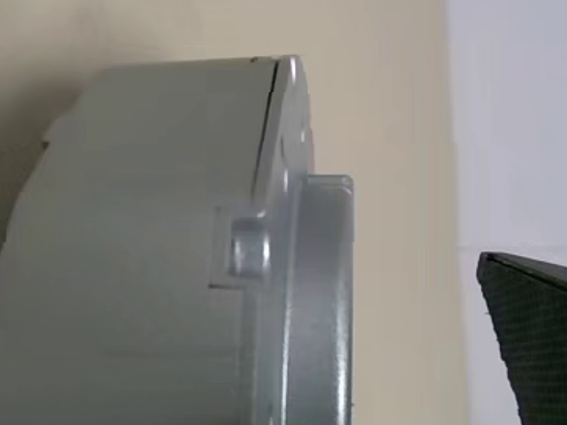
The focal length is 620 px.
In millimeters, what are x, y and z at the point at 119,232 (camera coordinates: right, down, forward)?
(-17, 2, 64)

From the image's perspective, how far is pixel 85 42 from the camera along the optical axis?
0.112 m

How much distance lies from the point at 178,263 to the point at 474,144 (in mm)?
554

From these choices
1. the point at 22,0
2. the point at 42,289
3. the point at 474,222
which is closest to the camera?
the point at 42,289

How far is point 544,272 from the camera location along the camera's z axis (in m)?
0.088

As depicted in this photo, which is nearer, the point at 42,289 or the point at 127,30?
the point at 42,289

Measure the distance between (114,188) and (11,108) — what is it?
0.039 m

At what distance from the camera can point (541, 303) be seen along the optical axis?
0.088m

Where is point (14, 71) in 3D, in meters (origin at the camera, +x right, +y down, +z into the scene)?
(-0.043, -0.023, 0.096)

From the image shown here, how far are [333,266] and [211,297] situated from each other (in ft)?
0.086

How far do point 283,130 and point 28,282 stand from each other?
3.6 centimetres

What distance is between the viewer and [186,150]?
0.073 meters

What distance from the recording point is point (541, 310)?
0.088 meters

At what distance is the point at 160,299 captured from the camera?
0.203 feet

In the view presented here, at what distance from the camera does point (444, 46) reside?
1.700 ft

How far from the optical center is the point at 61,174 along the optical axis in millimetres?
71

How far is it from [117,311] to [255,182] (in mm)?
20

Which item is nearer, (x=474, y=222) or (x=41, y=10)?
(x=41, y=10)

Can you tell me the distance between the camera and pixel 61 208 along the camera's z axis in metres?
0.067

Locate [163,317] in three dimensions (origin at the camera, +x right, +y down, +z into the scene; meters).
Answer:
(-0.012, 0.010, 0.061)

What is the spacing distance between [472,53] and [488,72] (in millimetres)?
21

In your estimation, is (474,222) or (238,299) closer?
(238,299)

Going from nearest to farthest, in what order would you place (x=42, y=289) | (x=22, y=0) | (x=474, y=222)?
(x=42, y=289)
(x=22, y=0)
(x=474, y=222)
